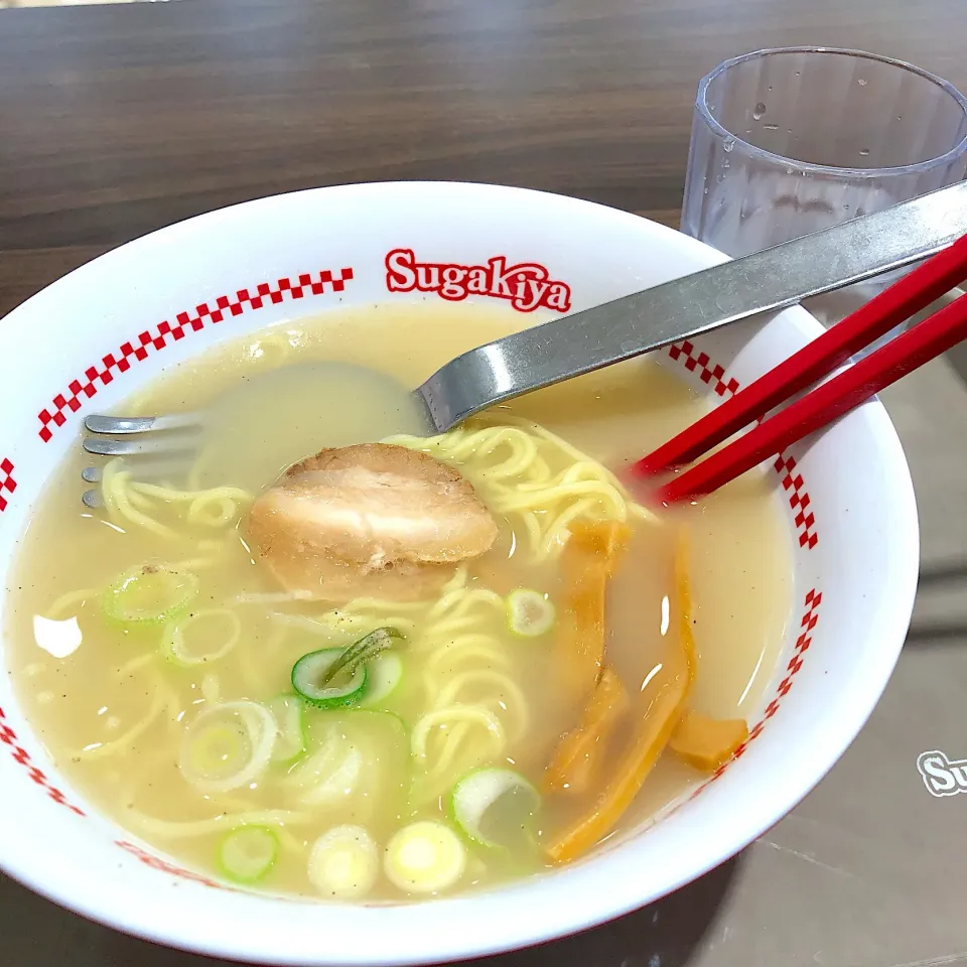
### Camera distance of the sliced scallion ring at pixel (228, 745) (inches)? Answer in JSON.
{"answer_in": 9.2}

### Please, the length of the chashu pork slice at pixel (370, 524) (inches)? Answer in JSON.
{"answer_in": 2.0}

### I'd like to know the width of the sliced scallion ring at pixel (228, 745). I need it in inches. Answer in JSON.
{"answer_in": 0.8}

